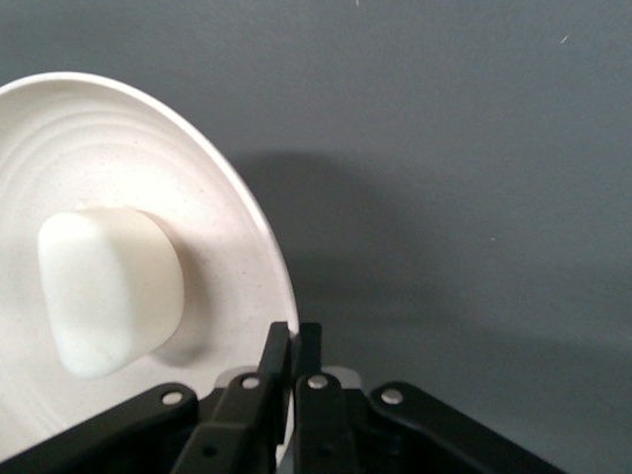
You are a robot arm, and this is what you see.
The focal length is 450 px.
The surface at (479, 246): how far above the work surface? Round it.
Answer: Its height is 0 cm.
